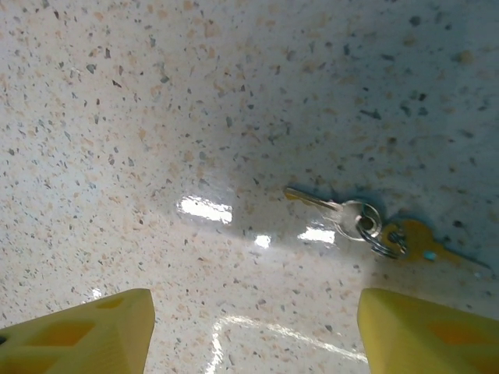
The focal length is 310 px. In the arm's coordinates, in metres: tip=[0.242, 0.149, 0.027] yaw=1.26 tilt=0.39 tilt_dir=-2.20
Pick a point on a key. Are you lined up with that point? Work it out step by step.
Key: at (352, 213)
Where the gripper would land: (273, 269)
Gap right in the picture ≈ 0.024 m
Gap up in the picture ≈ 0.026 m
Picture right, in the arm's axes = (cos(yaw), sin(yaw)) = (cos(1.26), sin(1.26)) = (0.306, 0.952)
Picture up, in the arm's axes = (-sin(yaw), cos(yaw)) = (-0.952, 0.306)
Move = gap right · picture right + gap up · picture up = 0.024 · (0.306, 0.952) + 0.026 · (-0.952, 0.306) = (-0.017, 0.031) m
Target = tip + move = (0.242, 0.149) + (-0.017, 0.031) = (0.225, 0.180) m
Distance to move = √((-0.017)² + 0.031²) = 0.035 m
Lined up (within 0.02 m)? 0.035 ≥ 0.02, so no
